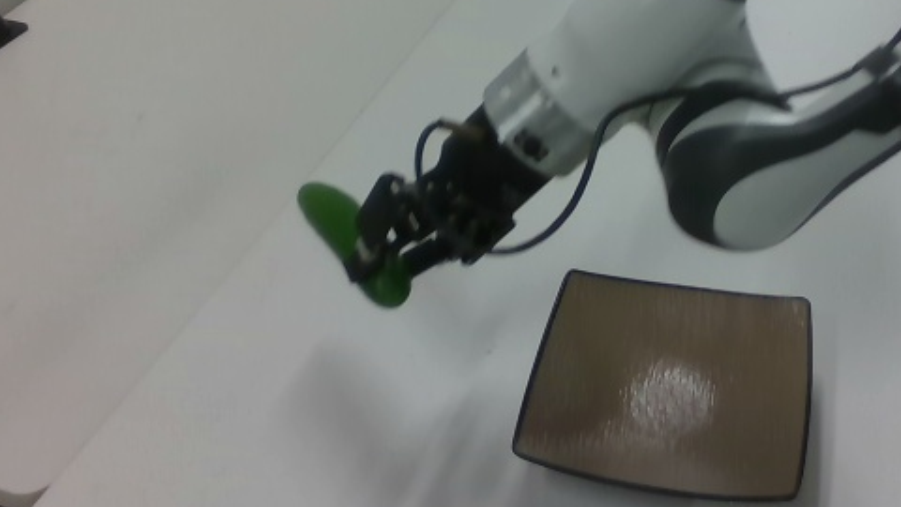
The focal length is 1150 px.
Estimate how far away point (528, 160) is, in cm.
77.6
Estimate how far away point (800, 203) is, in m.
0.720
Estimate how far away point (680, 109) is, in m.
0.760
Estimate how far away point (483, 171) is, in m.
0.792
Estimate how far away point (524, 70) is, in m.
0.769
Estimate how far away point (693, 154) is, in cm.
72.4
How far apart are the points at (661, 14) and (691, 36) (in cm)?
2.6
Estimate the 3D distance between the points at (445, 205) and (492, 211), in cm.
3.8
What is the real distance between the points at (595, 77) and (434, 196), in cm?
15.0
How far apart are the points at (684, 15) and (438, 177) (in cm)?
21.1
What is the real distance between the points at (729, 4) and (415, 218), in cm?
27.2
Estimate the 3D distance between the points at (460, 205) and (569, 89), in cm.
13.8
